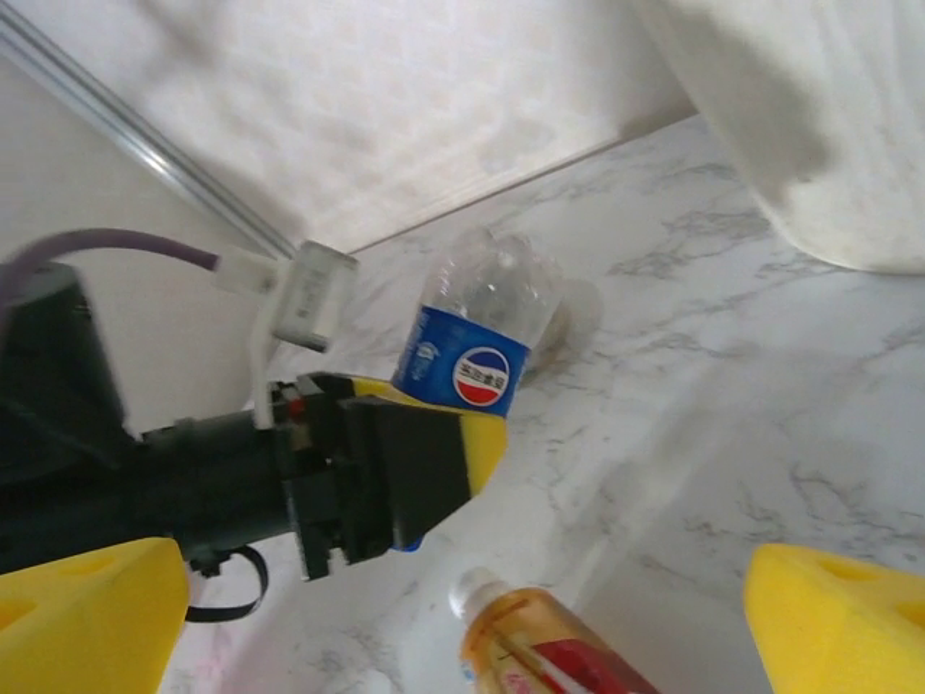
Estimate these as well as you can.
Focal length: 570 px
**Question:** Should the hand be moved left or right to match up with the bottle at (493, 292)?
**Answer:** Right, that's it.

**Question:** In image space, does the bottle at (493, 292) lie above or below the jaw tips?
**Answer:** In the camera image, the bottle at (493, 292) is above the jaw tips.

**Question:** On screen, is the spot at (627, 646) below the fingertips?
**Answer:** Yes.

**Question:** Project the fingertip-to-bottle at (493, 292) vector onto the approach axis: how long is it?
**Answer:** 170mm ahead.

